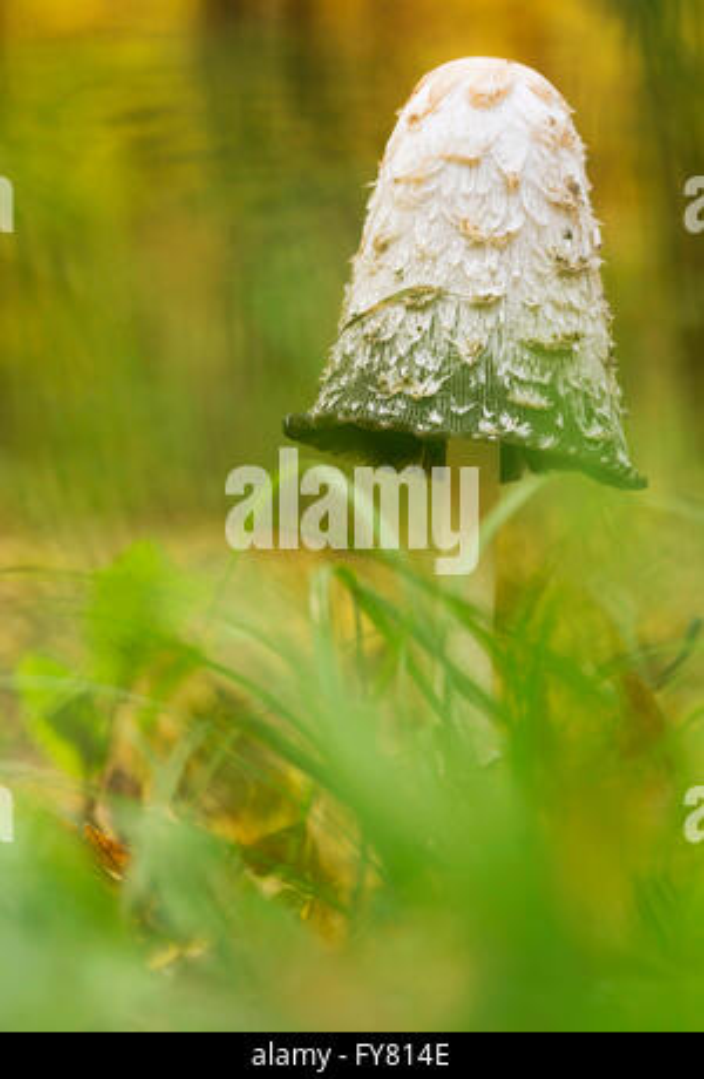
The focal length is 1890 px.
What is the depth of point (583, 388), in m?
0.401
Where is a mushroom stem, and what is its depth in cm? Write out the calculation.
Position in the image: (475, 599)
Edges: (475, 442), (479, 763)
Size in the image = sqrt((479 - 475)^2 + (763 - 442)^2) = 321 px
Physical size ≈ 6.7 cm
Distance = focal length * physical size / size in the image = 1890 * 6.7 / 321 = 39.4 cm
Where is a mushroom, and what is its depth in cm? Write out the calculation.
Position in the image: (477, 299)
Edges: (486, 59), (491, 754)
Size in the image = sqrt((491 - 486)^2 + (754 - 59)^2) = 695 px
Physical size ≈ 14.6 cm
Distance = focal length * physical size / size in the image = 1890 * 14.6 / 695 = 39.7 cm
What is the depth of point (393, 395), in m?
0.395
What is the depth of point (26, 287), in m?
0.522
